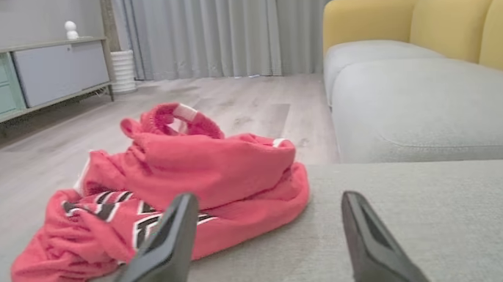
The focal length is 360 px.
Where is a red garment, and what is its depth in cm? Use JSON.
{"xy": [239, 172], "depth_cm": 27.6}
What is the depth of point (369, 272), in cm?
8.4
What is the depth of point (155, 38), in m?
3.751
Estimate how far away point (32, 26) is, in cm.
250.9
